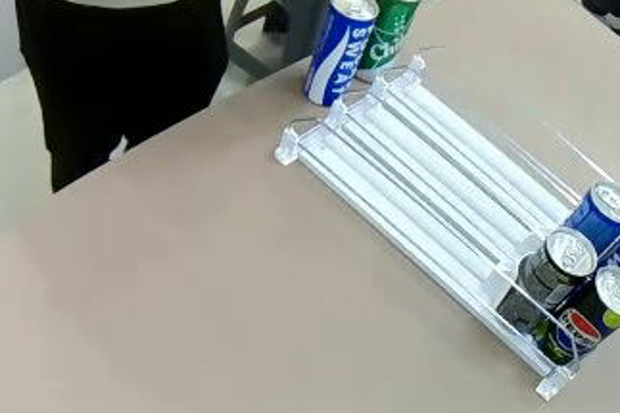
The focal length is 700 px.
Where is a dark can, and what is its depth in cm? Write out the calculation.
Location: (561, 264)
Opposite edges: (524, 258), (565, 299)
Size in pixels = sqrt((565 - 524)^2 + (299 - 258)^2) = 58 px
Actual size ≈ 5.3 cm
Distance from the camera = focal length * actual size / size in pixels = 700 * 5.3 / 58 = 64.0 cm
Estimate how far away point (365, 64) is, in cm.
80.3
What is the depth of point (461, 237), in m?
0.738
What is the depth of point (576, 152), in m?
0.894
